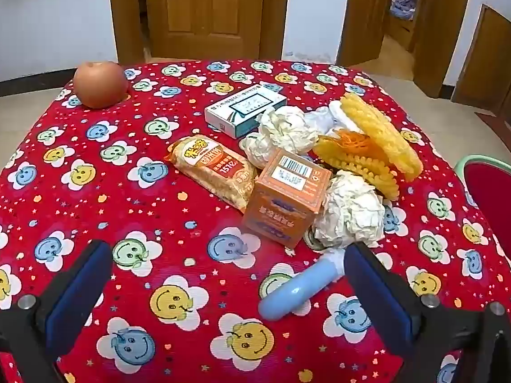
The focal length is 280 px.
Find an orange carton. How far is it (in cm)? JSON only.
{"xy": [289, 200], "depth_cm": 16.8}
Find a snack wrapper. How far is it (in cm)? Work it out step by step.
Pixel: (215, 169)
Edge pixels: (202, 186), (227, 147)
Apparent size = sqrt((227 - 202)**2 + (186 - 147)**2) = 46 px
Physical size ~ 4.1 cm
Depth = focal length * physical size / apparent size = 280 * 4.1 / 46 = 25.0 cm
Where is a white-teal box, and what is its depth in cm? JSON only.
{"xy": [244, 108], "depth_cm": 30.5}
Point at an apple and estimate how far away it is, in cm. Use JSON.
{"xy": [100, 84], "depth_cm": 32.2}
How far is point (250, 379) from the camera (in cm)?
12.7
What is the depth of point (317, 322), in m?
0.154
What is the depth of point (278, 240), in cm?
19.7
